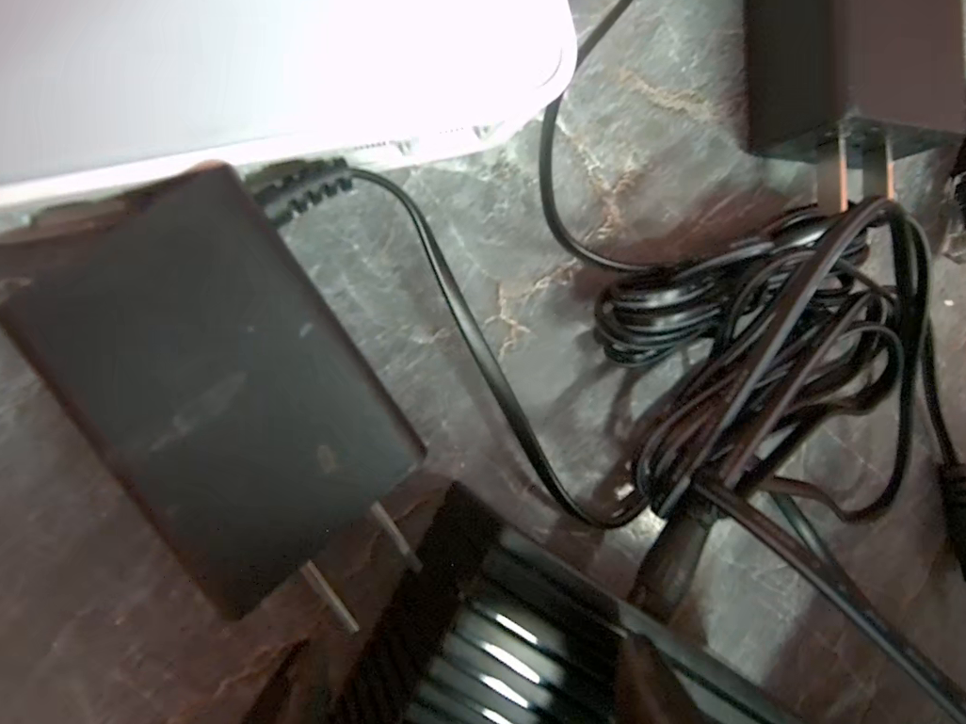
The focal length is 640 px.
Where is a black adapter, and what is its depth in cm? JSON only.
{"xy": [206, 370], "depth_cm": 8.5}
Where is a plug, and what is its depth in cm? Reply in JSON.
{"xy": [965, 522], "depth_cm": 15.2}
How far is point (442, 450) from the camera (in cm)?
11.9
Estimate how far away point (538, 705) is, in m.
0.094
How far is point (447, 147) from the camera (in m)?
0.119
